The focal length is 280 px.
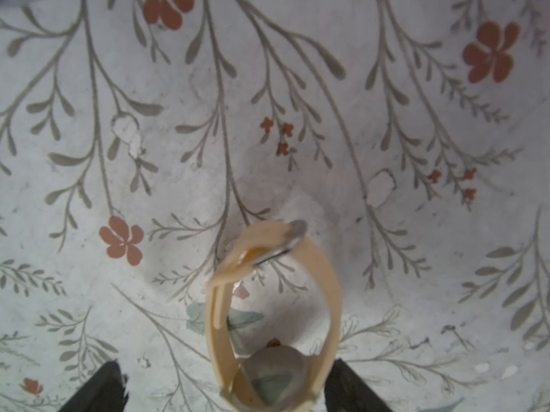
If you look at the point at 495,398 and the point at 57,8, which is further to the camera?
the point at 495,398

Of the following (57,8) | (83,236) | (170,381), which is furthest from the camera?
(170,381)

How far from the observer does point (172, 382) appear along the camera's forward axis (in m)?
0.12

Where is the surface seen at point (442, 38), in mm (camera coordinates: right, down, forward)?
(42, -40, 81)

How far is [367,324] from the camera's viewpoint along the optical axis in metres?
0.11

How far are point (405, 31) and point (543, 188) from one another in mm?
62

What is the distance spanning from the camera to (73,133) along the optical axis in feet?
0.27

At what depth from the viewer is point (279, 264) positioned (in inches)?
4.02

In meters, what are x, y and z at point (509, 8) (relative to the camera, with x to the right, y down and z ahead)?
(0.056, -0.045, 0.080)

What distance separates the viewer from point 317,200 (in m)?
0.09

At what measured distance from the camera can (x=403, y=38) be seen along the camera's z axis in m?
0.08

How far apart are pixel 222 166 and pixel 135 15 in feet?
0.15

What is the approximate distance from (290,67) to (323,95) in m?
0.01

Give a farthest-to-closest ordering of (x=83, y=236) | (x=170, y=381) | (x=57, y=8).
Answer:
(x=170, y=381) → (x=83, y=236) → (x=57, y=8)

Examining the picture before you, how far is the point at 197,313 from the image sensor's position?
109mm

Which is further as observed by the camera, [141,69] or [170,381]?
[170,381]

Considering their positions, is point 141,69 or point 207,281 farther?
point 207,281

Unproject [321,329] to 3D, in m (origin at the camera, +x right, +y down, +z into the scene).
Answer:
(0.017, 0.047, 0.114)

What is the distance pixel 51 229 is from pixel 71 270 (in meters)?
0.02

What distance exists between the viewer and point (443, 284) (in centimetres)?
10.8

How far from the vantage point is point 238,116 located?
0.274ft

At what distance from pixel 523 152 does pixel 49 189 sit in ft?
0.49

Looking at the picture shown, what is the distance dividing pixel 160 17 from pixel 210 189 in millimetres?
47
